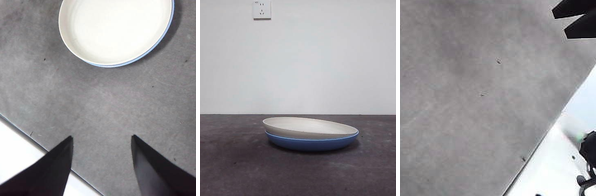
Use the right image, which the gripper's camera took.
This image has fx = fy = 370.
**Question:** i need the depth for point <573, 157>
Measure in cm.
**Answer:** 57.9

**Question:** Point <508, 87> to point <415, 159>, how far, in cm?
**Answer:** 20.8

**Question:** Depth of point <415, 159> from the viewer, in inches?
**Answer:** 16.7

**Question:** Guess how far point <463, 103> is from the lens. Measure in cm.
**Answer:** 50.9

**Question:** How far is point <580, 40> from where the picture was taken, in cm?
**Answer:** 77.4

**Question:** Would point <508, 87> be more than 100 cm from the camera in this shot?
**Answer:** No.

